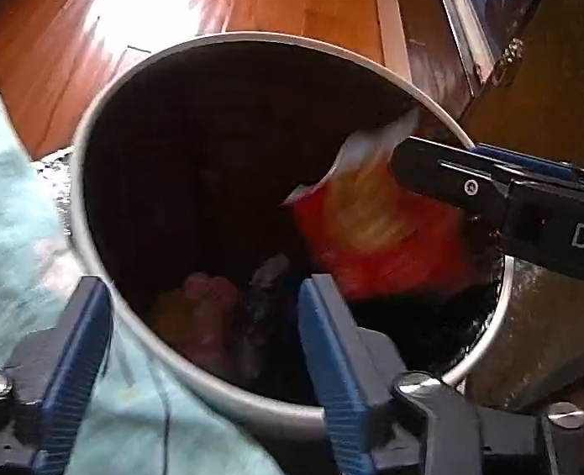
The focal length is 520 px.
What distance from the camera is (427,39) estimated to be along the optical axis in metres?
0.80

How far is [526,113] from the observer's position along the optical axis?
1.506 feet

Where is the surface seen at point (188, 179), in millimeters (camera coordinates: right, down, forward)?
(-58, -32, 287)

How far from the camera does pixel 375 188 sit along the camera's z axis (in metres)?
0.21

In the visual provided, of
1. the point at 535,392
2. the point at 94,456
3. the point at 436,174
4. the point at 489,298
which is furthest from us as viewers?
the point at 535,392

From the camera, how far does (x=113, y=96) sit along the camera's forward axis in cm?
21.1

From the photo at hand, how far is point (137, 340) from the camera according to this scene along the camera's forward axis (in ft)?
0.51

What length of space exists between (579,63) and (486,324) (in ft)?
0.99

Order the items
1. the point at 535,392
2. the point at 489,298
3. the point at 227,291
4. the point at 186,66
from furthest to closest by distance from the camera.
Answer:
the point at 535,392 → the point at 227,291 → the point at 186,66 → the point at 489,298

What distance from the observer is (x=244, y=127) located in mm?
291

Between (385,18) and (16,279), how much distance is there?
3.737ft

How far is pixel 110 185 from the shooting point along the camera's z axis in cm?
21.9

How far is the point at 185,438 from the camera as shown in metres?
0.13

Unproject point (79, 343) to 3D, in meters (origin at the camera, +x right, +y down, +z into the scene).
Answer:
(-0.039, 0.021, 0.092)

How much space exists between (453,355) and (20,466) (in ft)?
0.58

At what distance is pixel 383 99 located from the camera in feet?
0.93

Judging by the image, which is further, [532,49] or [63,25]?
[63,25]

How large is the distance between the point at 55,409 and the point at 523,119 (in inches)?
19.22

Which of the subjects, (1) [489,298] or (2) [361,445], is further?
(1) [489,298]

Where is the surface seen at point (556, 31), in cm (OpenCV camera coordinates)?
(25.6, -17.7, 41.5)

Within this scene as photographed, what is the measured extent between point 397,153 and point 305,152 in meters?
0.13

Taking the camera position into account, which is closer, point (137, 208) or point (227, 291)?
point (137, 208)

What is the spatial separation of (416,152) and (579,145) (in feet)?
0.90
